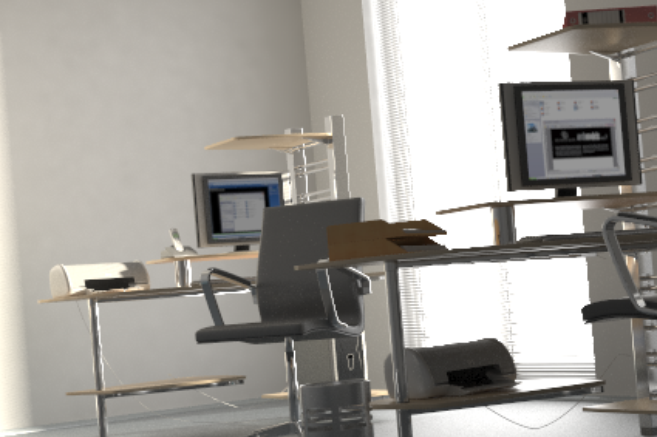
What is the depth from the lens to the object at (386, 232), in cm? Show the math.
Opposite edges: (327, 232), (445, 232)
Actual size across the view ≈ 37.7 cm
Apparent size = 445 - 327 = 118 px
Focal length ≈ 1370 px
Depth = focal length * actual size / apparent size = 1370 * 37.7 / 118 = 437.7 cm
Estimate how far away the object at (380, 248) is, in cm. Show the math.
Opposite edges: (328, 257), (439, 244)
Actual size across the view ≈ 35.5 cm
Apparent size = sqrt((439 - 328)^2 + (257 - 244)^2) = 112 px
Depth = focal length * actual size / apparent size = 1370 * 35.5 / 112 = 434.2 cm
